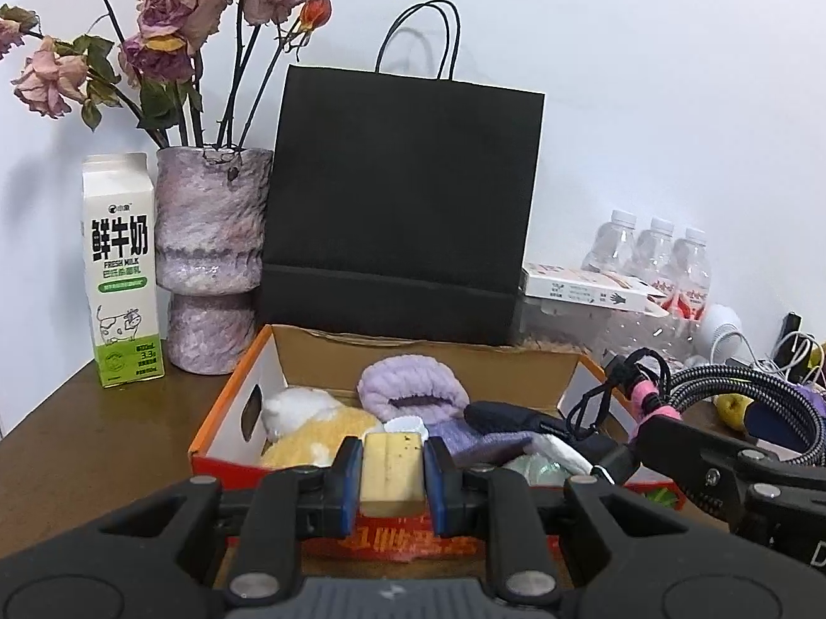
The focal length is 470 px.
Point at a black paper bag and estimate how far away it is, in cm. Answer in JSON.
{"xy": [401, 184], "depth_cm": 42.9}
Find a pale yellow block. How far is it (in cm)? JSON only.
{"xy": [390, 459], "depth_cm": 13.8}
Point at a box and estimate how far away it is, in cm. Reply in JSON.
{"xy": [118, 221], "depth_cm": 38.3}
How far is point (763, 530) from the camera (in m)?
0.079
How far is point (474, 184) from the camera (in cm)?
42.4
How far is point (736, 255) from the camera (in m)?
0.564
